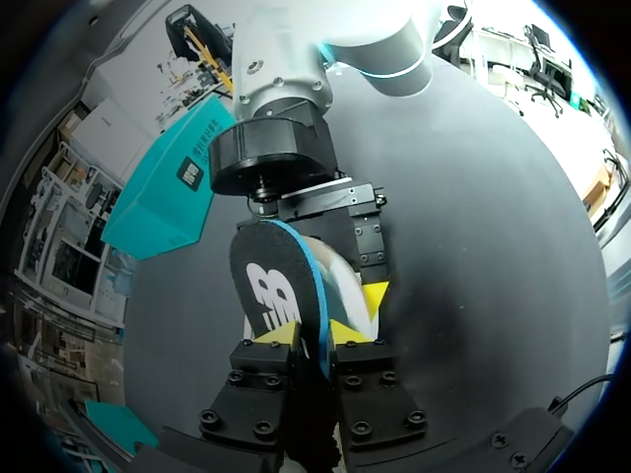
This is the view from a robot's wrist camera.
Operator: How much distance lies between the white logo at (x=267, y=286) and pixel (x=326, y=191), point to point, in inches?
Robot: approximately 3.1 inches
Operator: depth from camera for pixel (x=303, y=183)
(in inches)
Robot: approximately 5.6 inches
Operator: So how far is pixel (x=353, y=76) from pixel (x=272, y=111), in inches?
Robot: approximately 19.4 inches
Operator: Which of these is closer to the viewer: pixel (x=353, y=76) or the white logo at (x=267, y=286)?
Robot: the white logo at (x=267, y=286)
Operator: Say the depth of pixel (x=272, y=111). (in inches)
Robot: approximately 5.6 inches
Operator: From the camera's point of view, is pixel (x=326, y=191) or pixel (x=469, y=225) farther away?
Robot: pixel (x=469, y=225)
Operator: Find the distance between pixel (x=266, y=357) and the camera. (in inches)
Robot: approximately 2.8 inches
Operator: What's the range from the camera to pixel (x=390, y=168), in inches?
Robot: approximately 9.9 inches
